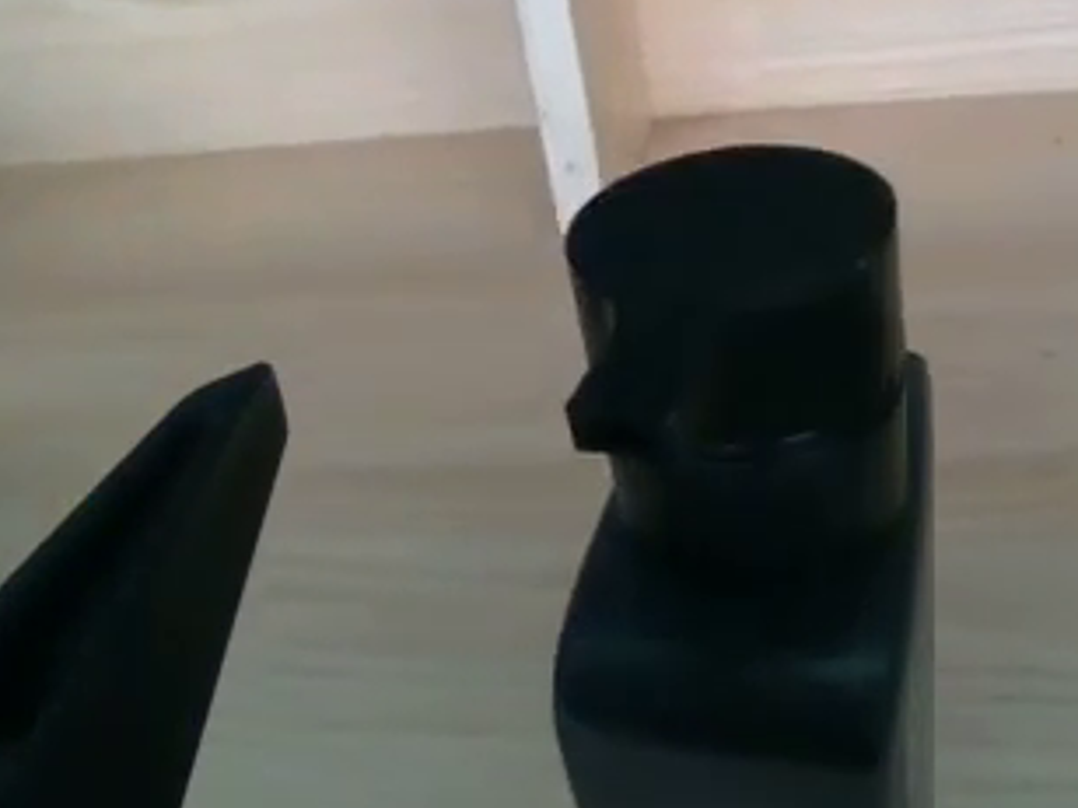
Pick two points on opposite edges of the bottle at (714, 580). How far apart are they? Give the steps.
Physical size ≈ 3.7 cm
Edges: (579, 580), (929, 580)
Size in pixels = 929 − 579 = 350 px
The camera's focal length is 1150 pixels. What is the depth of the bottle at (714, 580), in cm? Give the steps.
Depth = focal length × physical size ÷ size in pixels = 1150 × 3.7 ÷ 350 = 12.2 cm
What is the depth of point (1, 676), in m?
0.081
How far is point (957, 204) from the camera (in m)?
0.370
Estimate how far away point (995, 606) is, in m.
0.248
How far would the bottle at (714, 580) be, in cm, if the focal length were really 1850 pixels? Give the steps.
Depth = focal length × physical size ÷ size in pixels = 1850 × 3.7 ÷ 350 = 19.6 cm
